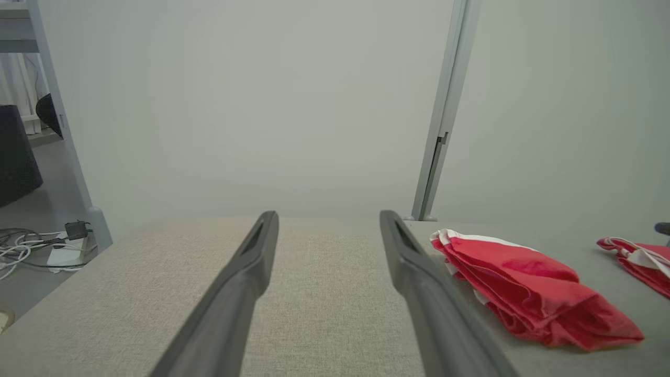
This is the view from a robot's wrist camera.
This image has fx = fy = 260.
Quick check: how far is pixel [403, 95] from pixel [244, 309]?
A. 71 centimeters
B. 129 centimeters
A

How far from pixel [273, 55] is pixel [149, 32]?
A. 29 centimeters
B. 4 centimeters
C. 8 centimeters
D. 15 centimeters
A

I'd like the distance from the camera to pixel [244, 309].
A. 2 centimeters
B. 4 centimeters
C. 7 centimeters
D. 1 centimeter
C

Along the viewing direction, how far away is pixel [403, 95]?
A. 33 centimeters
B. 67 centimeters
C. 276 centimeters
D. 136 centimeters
B

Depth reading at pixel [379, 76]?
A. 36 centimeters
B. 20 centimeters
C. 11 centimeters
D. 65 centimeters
D

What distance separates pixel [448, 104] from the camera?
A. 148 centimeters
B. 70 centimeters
B

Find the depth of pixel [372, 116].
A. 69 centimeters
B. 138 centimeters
A

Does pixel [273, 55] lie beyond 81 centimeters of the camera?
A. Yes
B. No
B

